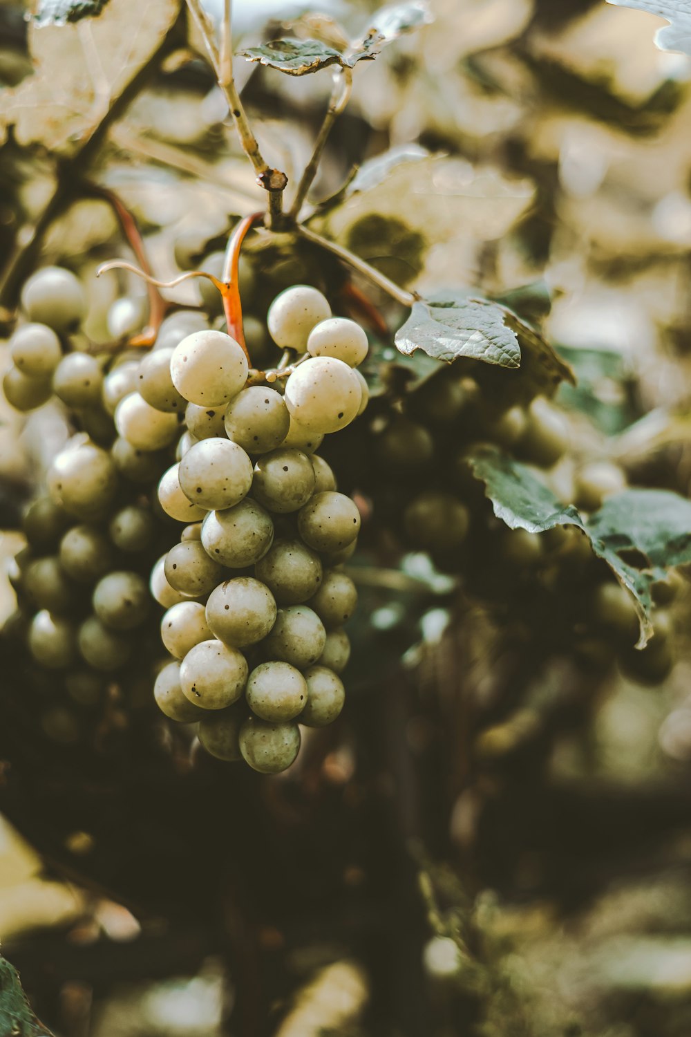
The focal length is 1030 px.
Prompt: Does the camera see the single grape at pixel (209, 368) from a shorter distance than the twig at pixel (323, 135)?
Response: Yes.

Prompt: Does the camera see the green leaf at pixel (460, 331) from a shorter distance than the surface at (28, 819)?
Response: Yes.

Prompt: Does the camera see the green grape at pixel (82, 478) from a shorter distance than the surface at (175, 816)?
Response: Yes.

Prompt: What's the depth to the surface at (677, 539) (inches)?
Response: 9.1 inches.

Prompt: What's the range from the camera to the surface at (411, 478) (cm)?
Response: 23.5 centimetres.

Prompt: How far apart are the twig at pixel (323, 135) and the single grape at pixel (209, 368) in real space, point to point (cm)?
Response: 6.3 centimetres.

